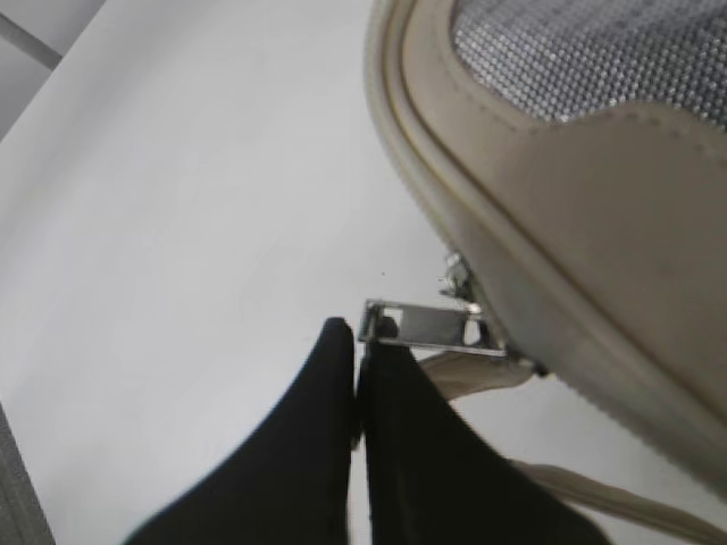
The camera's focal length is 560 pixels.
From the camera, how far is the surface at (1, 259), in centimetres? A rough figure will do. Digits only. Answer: 38
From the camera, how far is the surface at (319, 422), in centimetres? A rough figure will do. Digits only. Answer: 8
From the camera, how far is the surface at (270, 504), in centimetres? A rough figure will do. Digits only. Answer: 6
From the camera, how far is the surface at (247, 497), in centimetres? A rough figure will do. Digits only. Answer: 6
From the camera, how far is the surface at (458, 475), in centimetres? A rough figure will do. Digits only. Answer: 7
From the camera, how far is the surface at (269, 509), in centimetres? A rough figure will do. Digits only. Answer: 6
